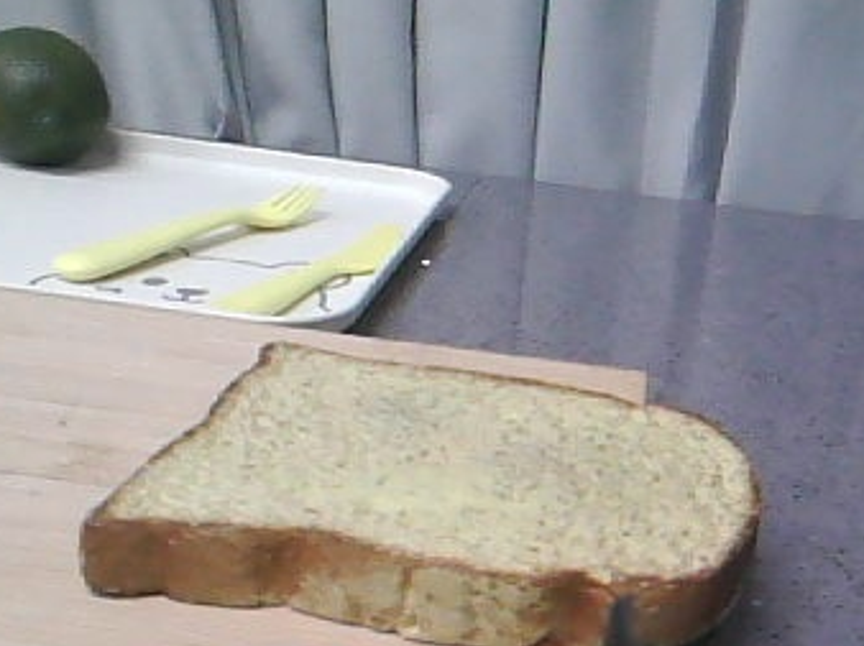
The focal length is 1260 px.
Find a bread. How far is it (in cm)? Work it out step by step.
Location: (443, 506)
Edges: (149, 462), (753, 549)
Apparent size = √((753 − 149)² + (549 − 462)²) = 610 px
Real size ≈ 14.1 cm
Depth = focal length × real size ÷ apparent size = 1260 × 14.1 ÷ 610 = 29.1 cm
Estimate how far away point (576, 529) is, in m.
0.283
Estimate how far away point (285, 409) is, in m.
0.328
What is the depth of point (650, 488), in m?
0.306
